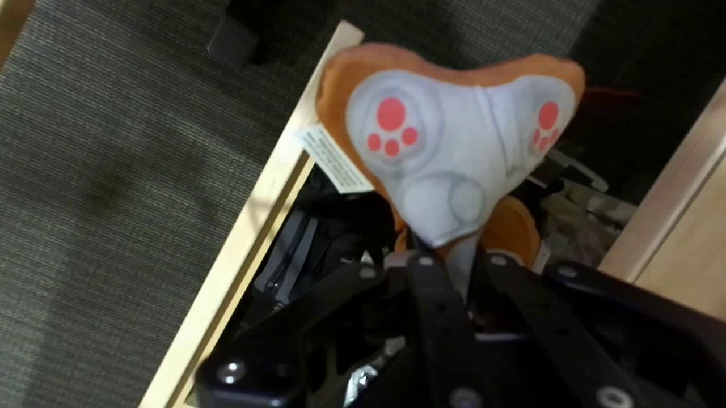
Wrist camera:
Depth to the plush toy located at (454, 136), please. 5.0 inches
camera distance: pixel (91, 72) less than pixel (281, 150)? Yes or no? no
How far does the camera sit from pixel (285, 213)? 13.3 inches
